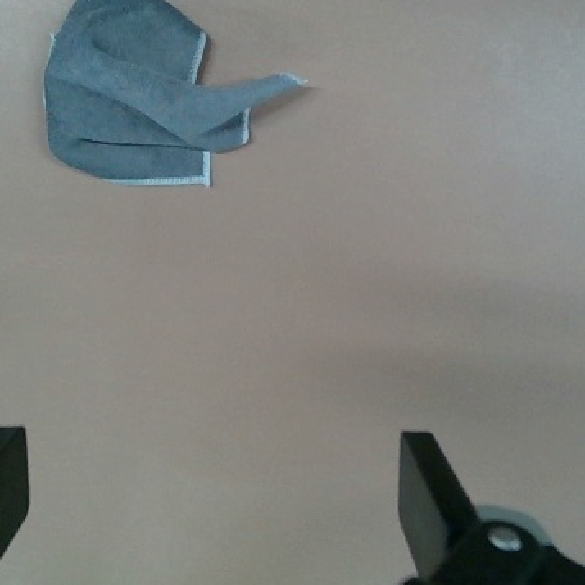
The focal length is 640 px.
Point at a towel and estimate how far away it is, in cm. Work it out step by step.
Position in the image: (131, 120)
Opposite edges: (52, 46), (232, 150)
Size in the image = √((232 − 52)² + (150 − 46)²) = 208 px
Real size ≈ 17.3 cm
Depth = focal length × real size / size in the image = 640 × 17.3 / 208 = 53.2 cm
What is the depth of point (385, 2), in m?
0.55
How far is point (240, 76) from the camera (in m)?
0.56
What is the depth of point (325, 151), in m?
0.57
